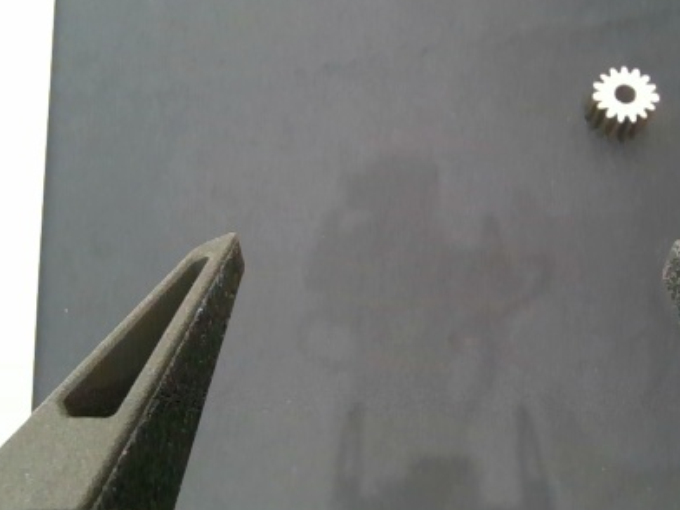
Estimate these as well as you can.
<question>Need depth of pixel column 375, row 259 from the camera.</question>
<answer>Roughly 37.8 centimetres from the viewpoint.</answer>
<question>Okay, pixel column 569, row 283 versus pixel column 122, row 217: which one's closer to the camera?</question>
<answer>Pixel column 569, row 283 is closest.</answer>
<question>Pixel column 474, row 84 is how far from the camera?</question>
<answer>Roughly 40.4 centimetres from the viewpoint.</answer>
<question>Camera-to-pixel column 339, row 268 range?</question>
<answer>Looks like 38.0 centimetres.</answer>
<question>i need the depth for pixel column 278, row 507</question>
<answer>The camera is 34.2 centimetres from pixel column 278, row 507.</answer>
